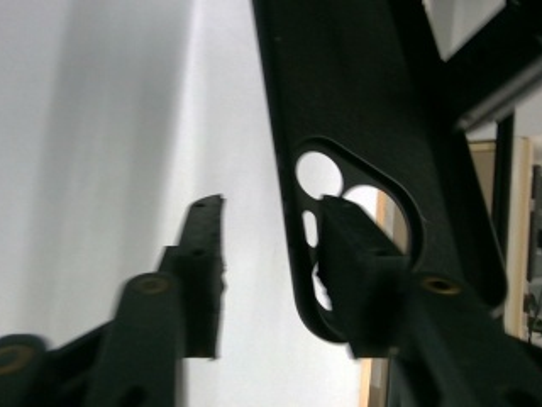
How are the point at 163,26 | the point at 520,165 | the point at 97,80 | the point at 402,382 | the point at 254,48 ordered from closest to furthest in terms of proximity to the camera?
the point at 402,382 < the point at 97,80 < the point at 163,26 < the point at 254,48 < the point at 520,165

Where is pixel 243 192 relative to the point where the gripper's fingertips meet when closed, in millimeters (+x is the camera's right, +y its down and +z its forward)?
(-20, -16, 153)

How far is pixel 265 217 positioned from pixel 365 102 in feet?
0.521

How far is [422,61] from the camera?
0.517ft

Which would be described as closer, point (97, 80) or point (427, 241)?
point (427, 241)

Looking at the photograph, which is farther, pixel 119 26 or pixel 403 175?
pixel 119 26

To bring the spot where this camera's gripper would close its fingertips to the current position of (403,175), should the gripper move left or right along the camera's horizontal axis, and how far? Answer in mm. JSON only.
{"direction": "right", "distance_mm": 50}

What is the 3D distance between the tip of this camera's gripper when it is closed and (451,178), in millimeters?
79

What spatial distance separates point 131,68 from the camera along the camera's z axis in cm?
18.6

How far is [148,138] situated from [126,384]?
16.9 cm

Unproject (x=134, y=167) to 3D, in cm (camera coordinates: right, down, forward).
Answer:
(-7.3, -1.9, 19.0)

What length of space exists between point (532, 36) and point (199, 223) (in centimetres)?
12.2

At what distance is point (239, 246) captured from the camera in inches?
10.43

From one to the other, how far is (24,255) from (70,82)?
8.0 cm

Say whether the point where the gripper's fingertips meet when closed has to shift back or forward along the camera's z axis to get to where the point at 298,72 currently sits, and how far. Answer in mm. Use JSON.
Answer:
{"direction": "forward", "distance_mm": 24}

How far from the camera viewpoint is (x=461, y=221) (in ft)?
0.466

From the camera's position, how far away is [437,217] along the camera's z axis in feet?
0.459

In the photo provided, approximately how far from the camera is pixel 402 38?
16.2cm

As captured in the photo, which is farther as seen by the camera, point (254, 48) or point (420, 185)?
point (254, 48)

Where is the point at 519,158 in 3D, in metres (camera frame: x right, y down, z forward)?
(0.812, -0.148, 1.277)

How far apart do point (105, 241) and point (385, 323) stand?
14.5cm

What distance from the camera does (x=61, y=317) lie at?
0.161m

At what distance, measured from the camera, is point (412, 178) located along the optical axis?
141 mm

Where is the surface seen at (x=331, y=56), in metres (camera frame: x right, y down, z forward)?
(0.023, -0.057, 0.145)

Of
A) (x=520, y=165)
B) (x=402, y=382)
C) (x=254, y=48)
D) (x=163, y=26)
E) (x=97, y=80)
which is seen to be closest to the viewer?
(x=402, y=382)

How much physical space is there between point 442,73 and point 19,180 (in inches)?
6.98

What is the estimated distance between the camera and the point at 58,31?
0.155 metres
